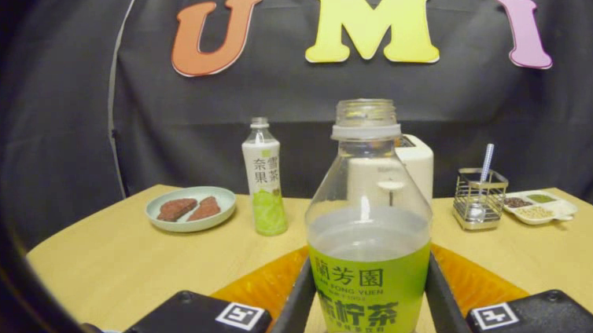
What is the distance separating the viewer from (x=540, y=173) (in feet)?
1.55

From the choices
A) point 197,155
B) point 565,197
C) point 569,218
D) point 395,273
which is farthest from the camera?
point 197,155

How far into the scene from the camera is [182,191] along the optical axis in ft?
1.97

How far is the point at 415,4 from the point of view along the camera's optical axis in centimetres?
49.1

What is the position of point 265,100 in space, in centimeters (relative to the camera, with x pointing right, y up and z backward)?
(-8.7, 19.0, -63.0)

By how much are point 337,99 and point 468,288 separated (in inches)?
22.45

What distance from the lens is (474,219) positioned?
357 mm

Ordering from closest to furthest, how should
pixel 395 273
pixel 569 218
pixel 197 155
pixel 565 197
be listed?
pixel 395 273 < pixel 569 218 < pixel 565 197 < pixel 197 155

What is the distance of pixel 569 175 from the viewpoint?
43.0cm

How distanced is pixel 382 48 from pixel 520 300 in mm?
646

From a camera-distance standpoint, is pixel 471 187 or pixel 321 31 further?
pixel 321 31

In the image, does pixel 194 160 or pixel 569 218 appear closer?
pixel 569 218

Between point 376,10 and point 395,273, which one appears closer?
point 395,273

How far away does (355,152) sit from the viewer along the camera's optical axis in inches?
4.33

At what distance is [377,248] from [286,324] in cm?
5.3

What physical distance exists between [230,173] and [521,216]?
70.3 cm

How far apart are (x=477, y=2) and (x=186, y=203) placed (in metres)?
0.98

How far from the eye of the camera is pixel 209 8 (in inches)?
24.38

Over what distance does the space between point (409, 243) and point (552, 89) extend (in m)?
0.78

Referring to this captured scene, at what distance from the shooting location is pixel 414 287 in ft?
0.33

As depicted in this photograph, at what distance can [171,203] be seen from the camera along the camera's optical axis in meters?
0.54

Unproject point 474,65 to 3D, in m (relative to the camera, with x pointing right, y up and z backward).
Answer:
(0.435, 0.299, -0.476)

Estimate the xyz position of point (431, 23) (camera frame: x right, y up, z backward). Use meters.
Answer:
(0.324, 0.437, -0.491)
